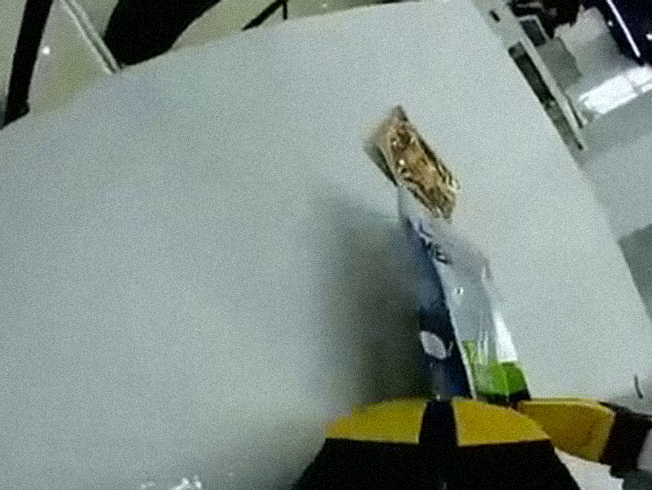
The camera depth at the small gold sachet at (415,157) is 21cm.
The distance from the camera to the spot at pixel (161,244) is 10cm.
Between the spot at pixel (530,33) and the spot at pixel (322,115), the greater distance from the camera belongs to the spot at pixel (530,33).
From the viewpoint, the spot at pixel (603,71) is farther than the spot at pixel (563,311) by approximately 449cm.
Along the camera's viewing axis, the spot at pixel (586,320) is 35cm out.
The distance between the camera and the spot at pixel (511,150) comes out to 40cm.
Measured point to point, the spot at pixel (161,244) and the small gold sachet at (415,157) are 15cm apart.
